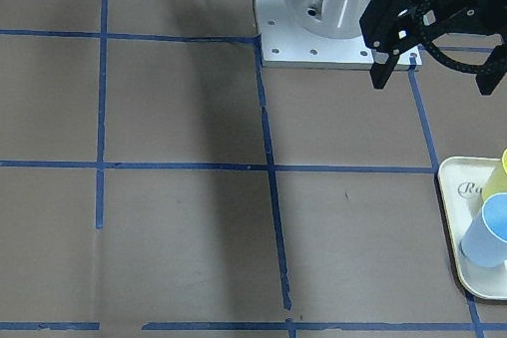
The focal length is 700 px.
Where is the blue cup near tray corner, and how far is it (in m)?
(505, 222), 0.905 m
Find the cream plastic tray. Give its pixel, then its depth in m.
(463, 181), 0.981 m
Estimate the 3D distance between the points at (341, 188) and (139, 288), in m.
0.323
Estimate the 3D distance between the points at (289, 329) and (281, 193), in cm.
19.6
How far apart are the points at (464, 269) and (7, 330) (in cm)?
59.0
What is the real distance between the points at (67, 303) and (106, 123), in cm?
28.4
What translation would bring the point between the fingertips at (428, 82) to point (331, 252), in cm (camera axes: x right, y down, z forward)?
0.7, 15.6, 34.0
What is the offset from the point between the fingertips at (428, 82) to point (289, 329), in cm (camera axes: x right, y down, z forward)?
-5.9, 24.9, 28.6
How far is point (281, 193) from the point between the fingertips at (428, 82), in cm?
39.1
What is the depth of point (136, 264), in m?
0.897
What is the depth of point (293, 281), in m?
0.894
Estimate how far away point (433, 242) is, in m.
0.936
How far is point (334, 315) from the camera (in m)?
0.872
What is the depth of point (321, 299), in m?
0.883
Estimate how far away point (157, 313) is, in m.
0.863
